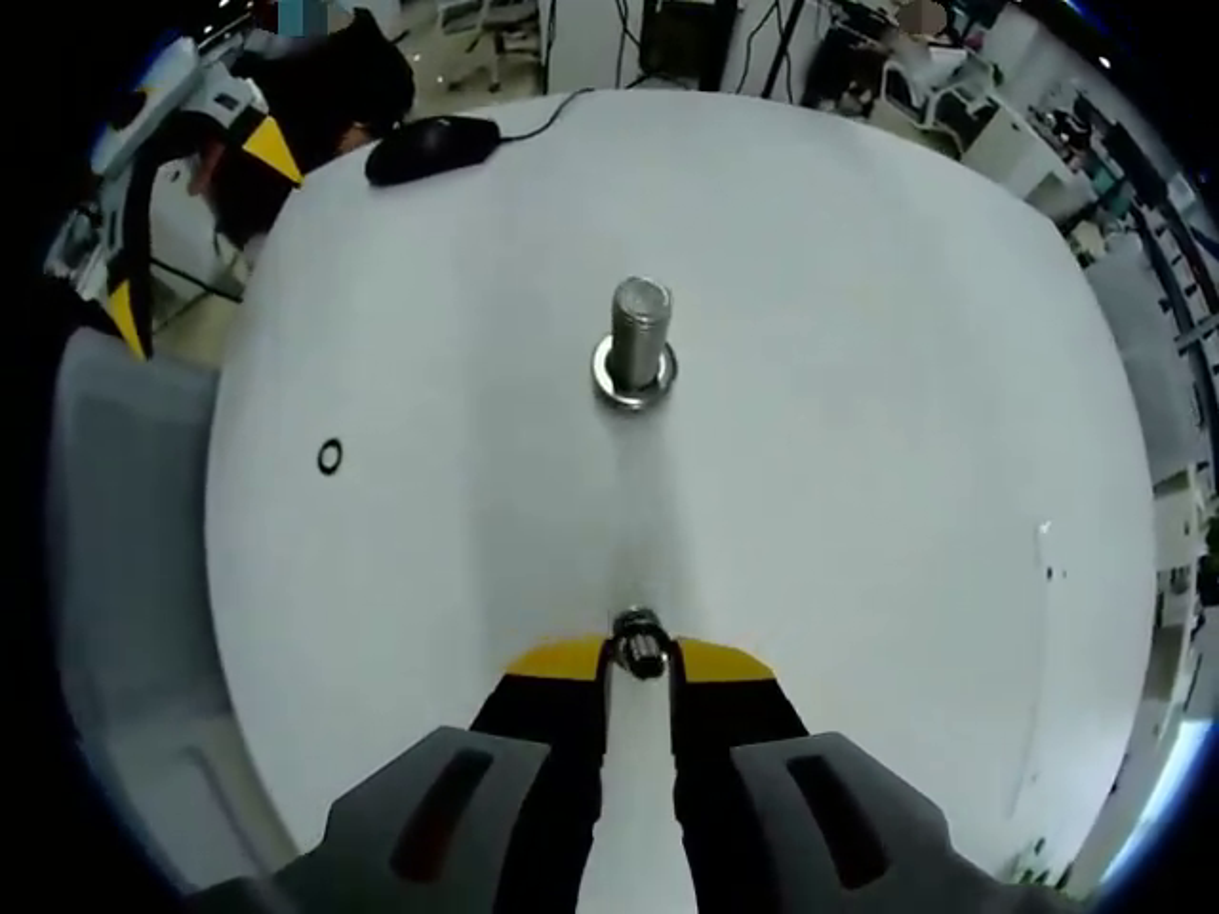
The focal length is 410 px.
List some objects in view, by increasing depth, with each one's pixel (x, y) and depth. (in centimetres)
1. silver metal bolt: [633, 366], 14.5 cm
2. black rubber ring: [330, 457], 16.7 cm

